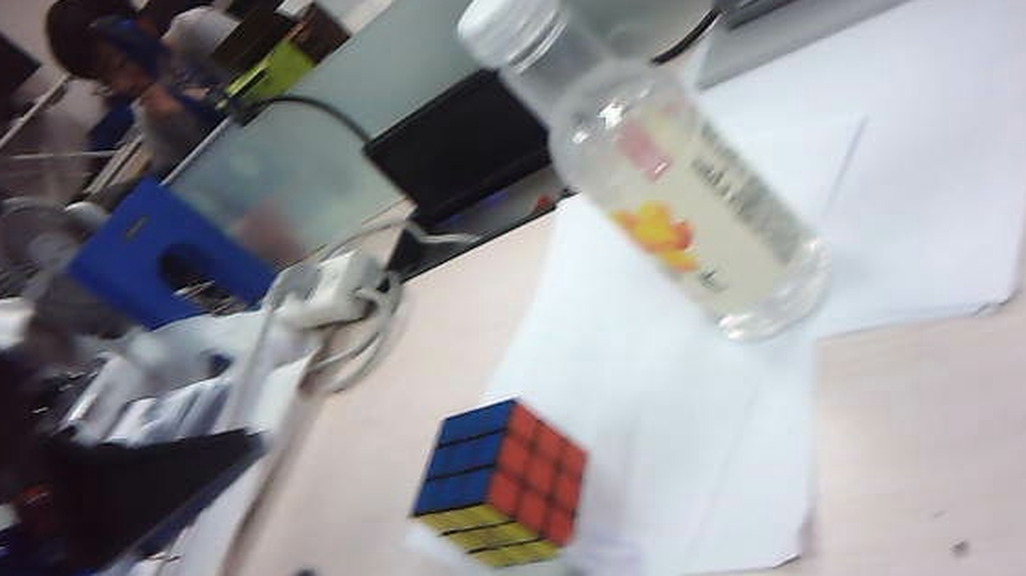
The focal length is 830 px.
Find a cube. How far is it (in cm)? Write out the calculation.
Pixel: (501, 479)
Edges: (437, 438), (573, 531)
Apparent size = sqrt((573 - 437)**2 + (531 - 438)**2) = 165 px
True size ~ 8.4 cm
Distance from the camera = focal length * true size / apparent size = 830 * 8.4 / 165 = 42.3 cm
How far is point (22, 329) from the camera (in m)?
0.376
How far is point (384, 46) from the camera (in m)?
0.749
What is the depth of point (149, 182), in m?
0.956
